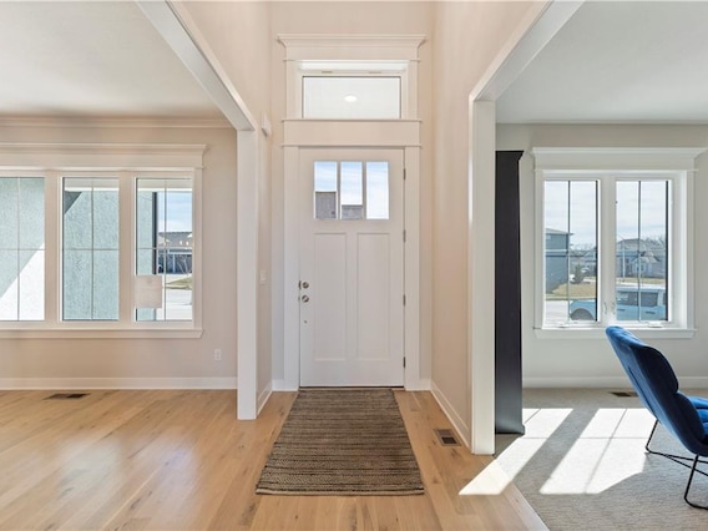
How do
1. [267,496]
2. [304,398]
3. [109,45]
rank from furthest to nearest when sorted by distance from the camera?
[304,398] > [109,45] > [267,496]

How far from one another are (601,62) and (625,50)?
19 centimetres

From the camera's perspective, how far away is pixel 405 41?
4.10m

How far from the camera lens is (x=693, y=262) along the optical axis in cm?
433

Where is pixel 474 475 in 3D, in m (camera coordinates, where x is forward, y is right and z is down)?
(2.43, 0.70, 1.23)

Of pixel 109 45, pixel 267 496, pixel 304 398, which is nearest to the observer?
pixel 267 496

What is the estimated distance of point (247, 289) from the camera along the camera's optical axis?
3.35 m

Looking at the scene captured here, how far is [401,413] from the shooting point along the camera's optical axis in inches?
136

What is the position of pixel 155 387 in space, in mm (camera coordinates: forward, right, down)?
(4156, -2002, 1224)

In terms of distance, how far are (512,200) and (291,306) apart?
7.42ft

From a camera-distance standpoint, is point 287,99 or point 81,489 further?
point 287,99

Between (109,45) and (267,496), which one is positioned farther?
(109,45)

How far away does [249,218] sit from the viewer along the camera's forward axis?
11.0 ft

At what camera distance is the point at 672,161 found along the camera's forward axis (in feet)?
14.1

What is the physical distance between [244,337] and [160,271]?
1537mm

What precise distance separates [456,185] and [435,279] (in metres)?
1.07

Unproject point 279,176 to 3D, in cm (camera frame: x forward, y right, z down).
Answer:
(410, -74, -88)

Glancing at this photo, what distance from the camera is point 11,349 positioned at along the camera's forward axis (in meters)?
4.14

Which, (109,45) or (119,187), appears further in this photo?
(119,187)

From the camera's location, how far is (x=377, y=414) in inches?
134

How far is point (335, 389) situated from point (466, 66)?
3.01 meters

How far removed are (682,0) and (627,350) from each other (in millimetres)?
2059

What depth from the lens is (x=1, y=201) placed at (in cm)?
426
